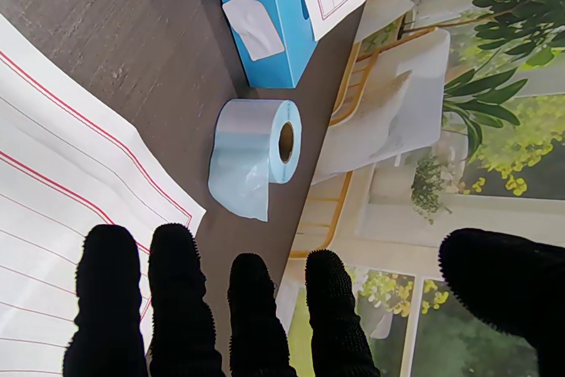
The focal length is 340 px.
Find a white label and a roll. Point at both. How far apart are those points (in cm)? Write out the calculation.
White label: pixel (255, 27), depth: about 33.8 cm
Roll: pixel (255, 146), depth: about 33.4 cm
Gap in the image plane: about 11.9 cm
Depth gap = 33.8 - 33.4 = 0.4 cm
Straight-line distance = sqrt(gap in the image plane^2 + depth gap^2) = sqrt(11.9^2 + 0.4^2) = 11.9 cm
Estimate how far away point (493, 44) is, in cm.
58.6
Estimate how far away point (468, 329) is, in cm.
43.8
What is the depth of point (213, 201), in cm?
37.3
